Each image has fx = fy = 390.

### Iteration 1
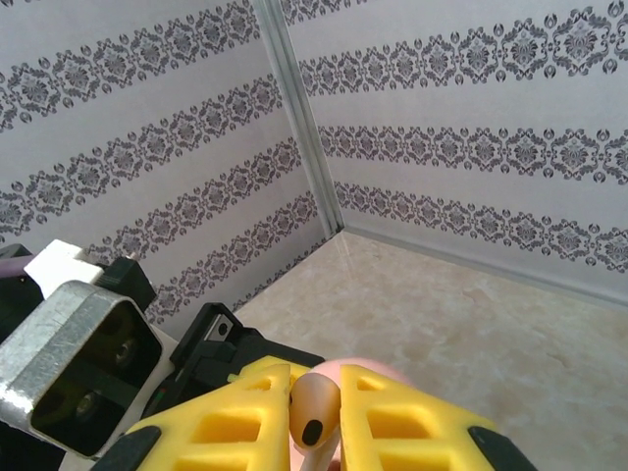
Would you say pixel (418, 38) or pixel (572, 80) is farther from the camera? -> pixel (418, 38)
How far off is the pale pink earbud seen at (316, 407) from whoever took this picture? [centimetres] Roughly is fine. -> around 9 cm
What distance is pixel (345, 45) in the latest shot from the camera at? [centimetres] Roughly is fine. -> around 66 cm

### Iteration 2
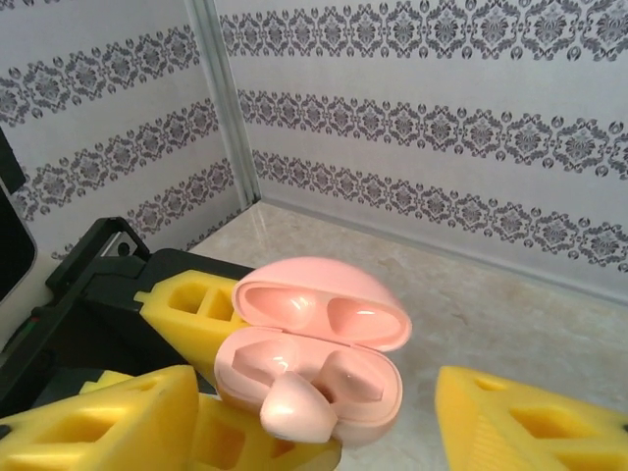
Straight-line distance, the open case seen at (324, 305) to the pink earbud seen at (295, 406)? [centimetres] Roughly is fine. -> around 3 cm
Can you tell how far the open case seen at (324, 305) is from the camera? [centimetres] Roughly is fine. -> around 10 cm
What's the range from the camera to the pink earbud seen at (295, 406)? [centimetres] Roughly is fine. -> around 8 cm
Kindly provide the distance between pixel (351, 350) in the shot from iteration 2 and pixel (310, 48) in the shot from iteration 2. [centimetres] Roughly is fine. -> around 64 cm
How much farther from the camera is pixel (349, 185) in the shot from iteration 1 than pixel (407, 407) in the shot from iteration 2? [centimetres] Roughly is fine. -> 42 cm
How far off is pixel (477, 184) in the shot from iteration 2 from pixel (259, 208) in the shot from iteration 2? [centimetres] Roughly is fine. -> around 46 cm
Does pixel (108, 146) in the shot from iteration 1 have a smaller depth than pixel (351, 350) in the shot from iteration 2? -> no
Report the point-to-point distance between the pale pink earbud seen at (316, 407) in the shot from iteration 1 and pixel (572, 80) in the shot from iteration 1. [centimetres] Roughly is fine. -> around 52 cm
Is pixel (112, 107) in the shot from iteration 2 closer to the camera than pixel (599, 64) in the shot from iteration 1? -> no
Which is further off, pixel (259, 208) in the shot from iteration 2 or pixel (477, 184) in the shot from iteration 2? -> pixel (259, 208) in the shot from iteration 2
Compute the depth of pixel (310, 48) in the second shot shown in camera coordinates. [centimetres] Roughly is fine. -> around 64 cm
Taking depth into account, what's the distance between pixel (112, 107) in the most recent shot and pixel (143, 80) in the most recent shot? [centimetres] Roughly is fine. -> around 8 cm
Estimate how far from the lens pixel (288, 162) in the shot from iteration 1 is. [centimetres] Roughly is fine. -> around 86 cm
